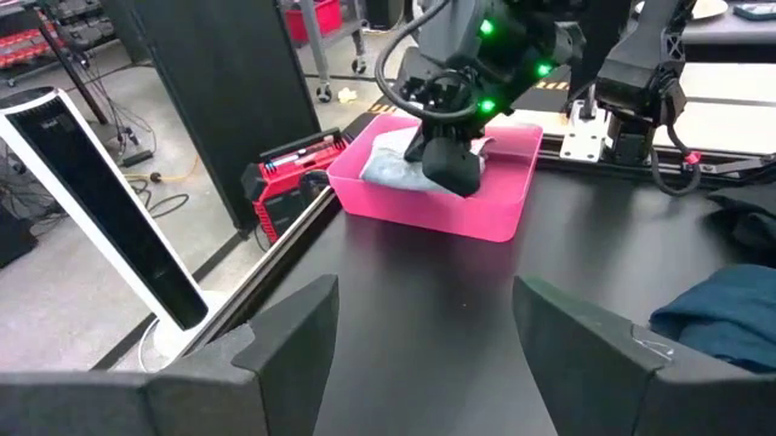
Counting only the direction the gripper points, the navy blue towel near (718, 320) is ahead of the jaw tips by 175 mm.
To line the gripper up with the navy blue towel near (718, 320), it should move 256 mm right and 129 mm down.
